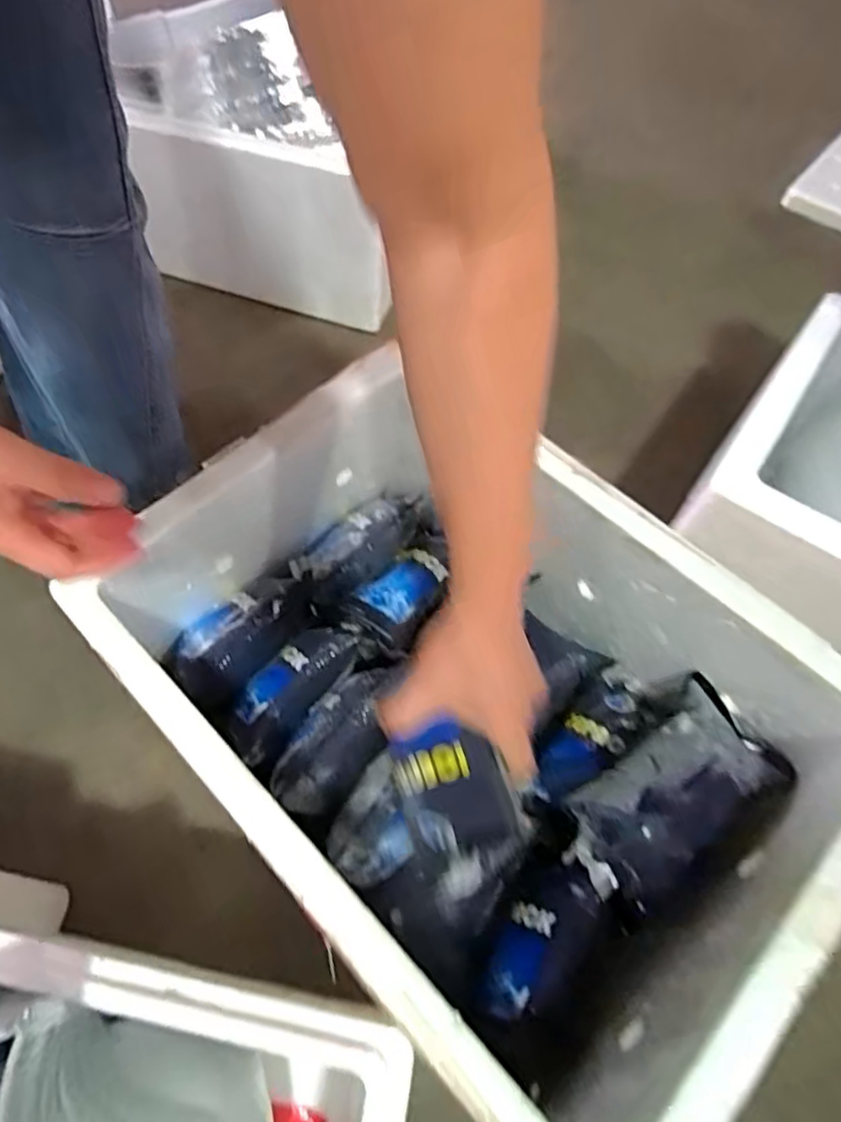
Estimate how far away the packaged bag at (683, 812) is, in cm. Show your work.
Edge pixels: (601, 898), (760, 739)
Actual size ≈ 17.0 cm
Size in the image = √((760 − 601)² + (898 − 739)²) = 225 px
Focal length ≈ 670 px
Depth = focal length × actual size / size in the image = 670 × 17.0 / 225 = 50.6 cm
